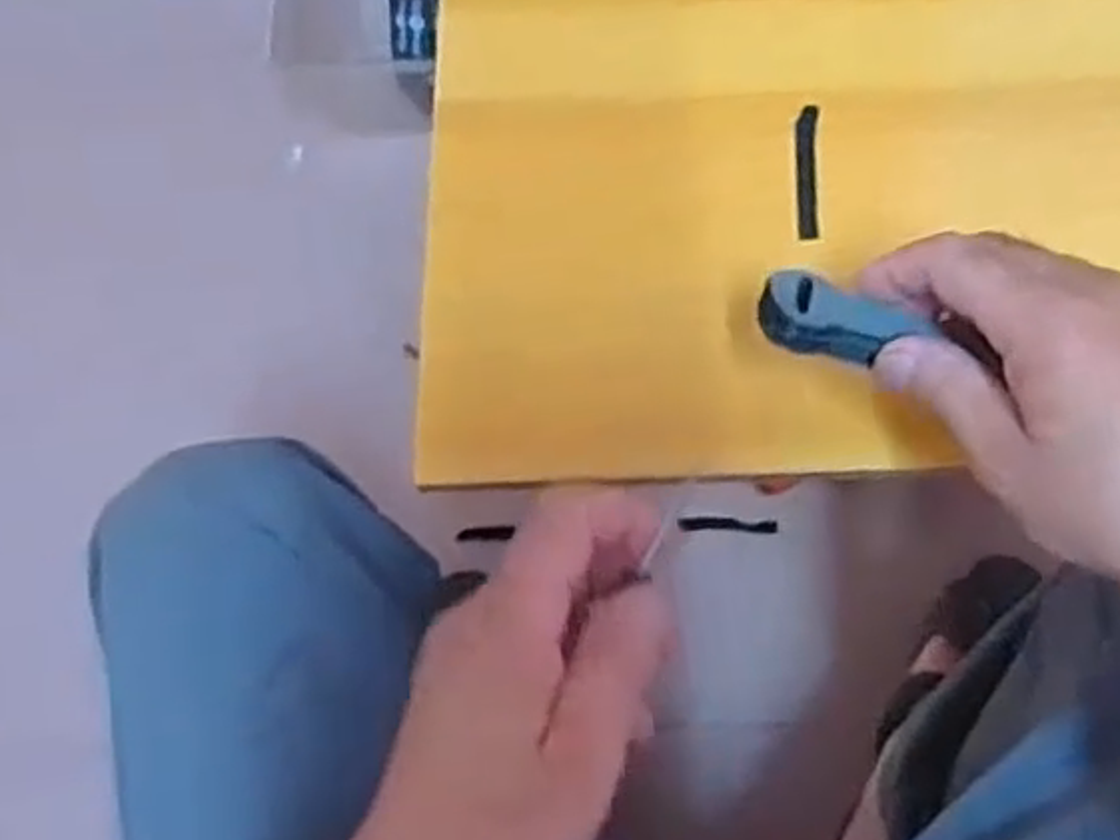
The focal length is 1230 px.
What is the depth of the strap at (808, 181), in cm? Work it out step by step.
Edge pixels: (806, 106), (806, 241)
Physical size ≈ 5.7 cm
Size in the image = 241 - 106 = 135 px
Depth = focal length × physical size / size in the image = 1230 × 5.7 / 135 = 51.9 cm
